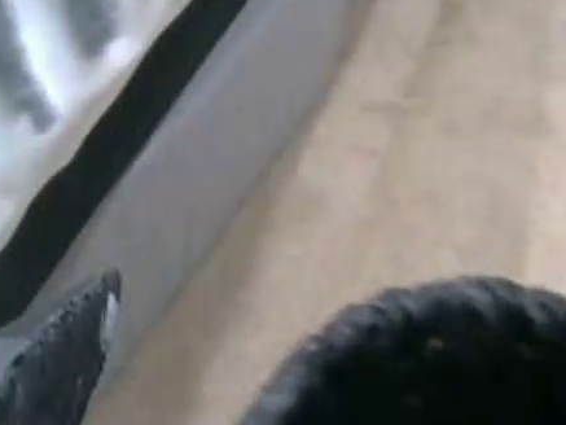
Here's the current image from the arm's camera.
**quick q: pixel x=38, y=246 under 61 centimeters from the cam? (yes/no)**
Yes.

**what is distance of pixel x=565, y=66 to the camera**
97.3 centimeters from the camera.

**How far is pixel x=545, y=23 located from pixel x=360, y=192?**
About 46.6 centimeters.

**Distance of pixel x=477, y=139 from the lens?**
Roughly 87.7 centimeters.

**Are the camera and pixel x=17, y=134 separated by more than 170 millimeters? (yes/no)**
Yes.

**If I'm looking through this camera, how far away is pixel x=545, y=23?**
105.8 centimeters from the camera.

